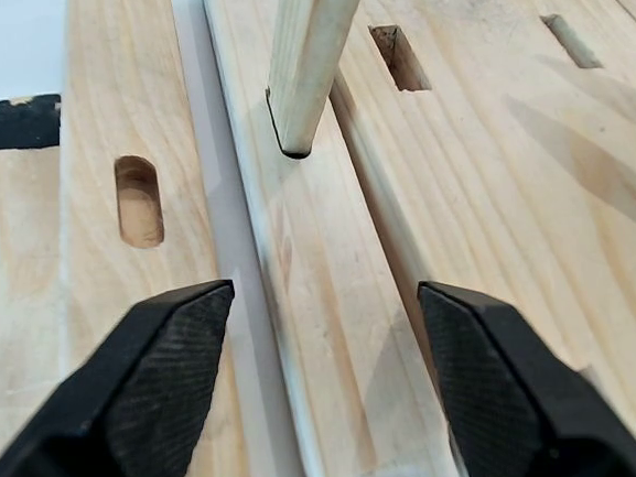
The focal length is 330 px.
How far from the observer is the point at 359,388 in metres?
0.083

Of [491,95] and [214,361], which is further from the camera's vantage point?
[491,95]

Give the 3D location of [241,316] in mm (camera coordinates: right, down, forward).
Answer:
(-27, 28, 116)

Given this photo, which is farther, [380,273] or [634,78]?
[634,78]

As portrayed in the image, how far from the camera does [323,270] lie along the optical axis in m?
0.098

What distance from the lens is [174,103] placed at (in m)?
0.126

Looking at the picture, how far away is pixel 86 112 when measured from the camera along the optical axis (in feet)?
0.380

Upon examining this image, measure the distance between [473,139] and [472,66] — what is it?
0.149 feet

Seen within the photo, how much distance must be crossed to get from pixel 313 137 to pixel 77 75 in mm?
84

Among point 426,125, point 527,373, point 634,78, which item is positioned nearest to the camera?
point 527,373

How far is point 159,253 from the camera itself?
3.70 inches

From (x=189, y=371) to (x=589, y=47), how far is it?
21.9 centimetres

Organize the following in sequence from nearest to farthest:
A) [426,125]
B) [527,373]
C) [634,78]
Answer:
[527,373] < [426,125] < [634,78]

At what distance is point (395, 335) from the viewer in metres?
0.091

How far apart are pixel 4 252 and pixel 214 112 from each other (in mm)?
94

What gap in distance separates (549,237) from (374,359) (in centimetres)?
7.5

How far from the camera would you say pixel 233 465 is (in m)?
0.084

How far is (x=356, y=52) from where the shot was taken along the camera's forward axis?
139mm

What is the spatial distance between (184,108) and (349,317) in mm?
108

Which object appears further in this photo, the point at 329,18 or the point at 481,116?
the point at 481,116

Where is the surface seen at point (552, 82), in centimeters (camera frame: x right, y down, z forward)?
(10.1, -6.7, 15.0)

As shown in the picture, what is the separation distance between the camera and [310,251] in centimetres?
10.0

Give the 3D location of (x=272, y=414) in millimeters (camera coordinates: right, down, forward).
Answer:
(-14, 56, 101)
